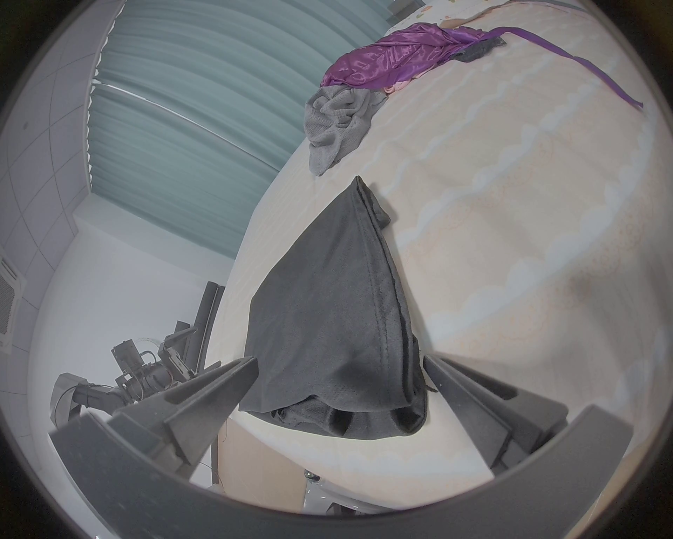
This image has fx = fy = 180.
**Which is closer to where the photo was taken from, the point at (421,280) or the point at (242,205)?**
That's the point at (421,280).

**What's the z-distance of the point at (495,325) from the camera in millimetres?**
Approximately 72 millimeters.

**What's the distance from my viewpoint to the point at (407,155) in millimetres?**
Roughly 175 millimeters.

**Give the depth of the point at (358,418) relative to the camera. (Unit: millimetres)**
About 102 millimeters.

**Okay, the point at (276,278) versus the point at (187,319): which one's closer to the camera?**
That's the point at (276,278).

